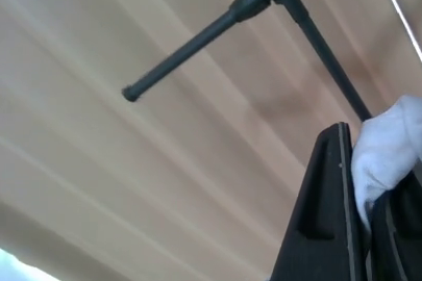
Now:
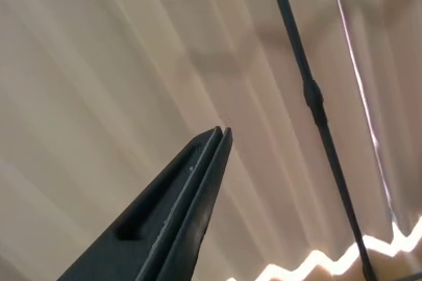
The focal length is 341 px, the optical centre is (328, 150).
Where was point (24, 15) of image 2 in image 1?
[114, 102]
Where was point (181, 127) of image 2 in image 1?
[263, 172]
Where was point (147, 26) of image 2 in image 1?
[211, 88]
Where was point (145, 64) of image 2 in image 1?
[217, 121]
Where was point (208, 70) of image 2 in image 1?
[276, 115]
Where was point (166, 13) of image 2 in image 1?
[224, 71]
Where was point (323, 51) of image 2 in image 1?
[392, 70]
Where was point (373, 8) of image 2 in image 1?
out of view
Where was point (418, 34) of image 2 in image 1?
out of view
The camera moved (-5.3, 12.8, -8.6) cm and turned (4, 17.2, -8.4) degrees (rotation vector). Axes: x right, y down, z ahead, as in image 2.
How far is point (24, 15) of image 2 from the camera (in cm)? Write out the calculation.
Same point in image 1: (114, 102)
Lens distortion: small
Without the rotation = (114, 102) rotated by (-4, -17.2, 8.4) degrees = (-52, 68)
Parallax in x = -52 - 24 = -76 px
Pixels from centre = -52 - 328 = -380 px
Depth = (focal length * move right - pixels from centre * move ahead) / parallax = (341 * (-5.3) - (-380) * (-8.6)) / (-76) = (-1807.3 - 3268) / (-76) = -5075.3 / (-76) = 66.8 cm
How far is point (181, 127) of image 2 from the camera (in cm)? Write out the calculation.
Same point in image 1: (263, 172)
Lens distortion: small
Without the rotation = (263, 172) rotated by (-4, -17.2, 8.4) degrees = (141, 181)
Parallax in y = 181 - 127 = 54 px
Pixels from centre = 181 - 150 = 31 px
Depth = (focal length * move down - pixels from centre * move ahead) / parallax = (341 * 12.8 - 31 * (-8.6)) / 54 = (4364.8 - (-266.6)) / 54 = 4631.4 / 54 = 85.8 cm
